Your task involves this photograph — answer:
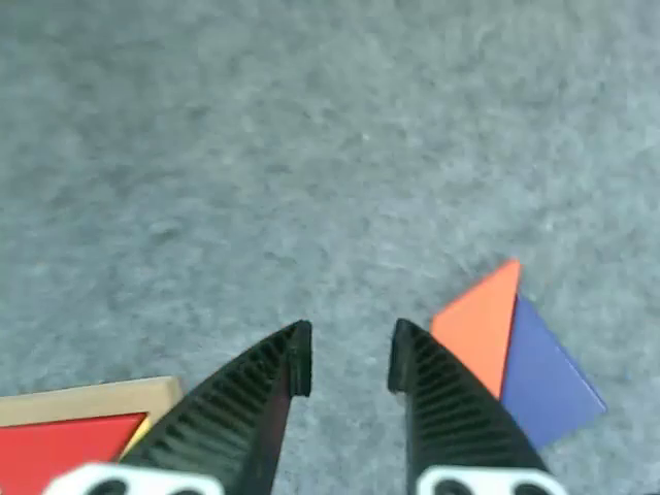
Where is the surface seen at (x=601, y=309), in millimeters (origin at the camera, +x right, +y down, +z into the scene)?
(87, 21, 156)

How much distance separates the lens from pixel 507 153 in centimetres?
15.6

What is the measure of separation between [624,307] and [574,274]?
0.063ft

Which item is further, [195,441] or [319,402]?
[319,402]

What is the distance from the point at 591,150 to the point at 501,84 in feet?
0.119

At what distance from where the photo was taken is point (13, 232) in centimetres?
19.1

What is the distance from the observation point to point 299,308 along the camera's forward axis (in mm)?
173

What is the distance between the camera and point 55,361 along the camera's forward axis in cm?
19.3

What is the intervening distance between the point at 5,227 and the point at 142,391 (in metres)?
0.090

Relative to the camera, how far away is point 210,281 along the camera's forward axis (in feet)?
0.585

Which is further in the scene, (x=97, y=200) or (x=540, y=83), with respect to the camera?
(x=97, y=200)

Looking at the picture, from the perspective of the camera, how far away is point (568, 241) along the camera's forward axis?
0.511 ft

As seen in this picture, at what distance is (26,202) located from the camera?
0.619 ft

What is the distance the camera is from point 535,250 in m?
0.158

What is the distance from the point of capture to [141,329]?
18.5 centimetres

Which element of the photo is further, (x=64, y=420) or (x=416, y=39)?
(x=64, y=420)

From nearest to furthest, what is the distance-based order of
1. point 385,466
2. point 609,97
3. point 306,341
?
point 306,341, point 609,97, point 385,466

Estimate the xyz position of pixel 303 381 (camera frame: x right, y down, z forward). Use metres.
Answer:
(-0.009, 0.032, 0.113)

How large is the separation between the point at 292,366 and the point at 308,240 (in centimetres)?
6.7

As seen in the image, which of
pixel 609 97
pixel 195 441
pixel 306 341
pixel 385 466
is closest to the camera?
pixel 195 441

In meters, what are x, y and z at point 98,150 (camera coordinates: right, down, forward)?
(-0.095, -0.038, 0.182)

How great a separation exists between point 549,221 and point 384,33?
3.35 inches

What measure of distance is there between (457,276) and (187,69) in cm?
12.5
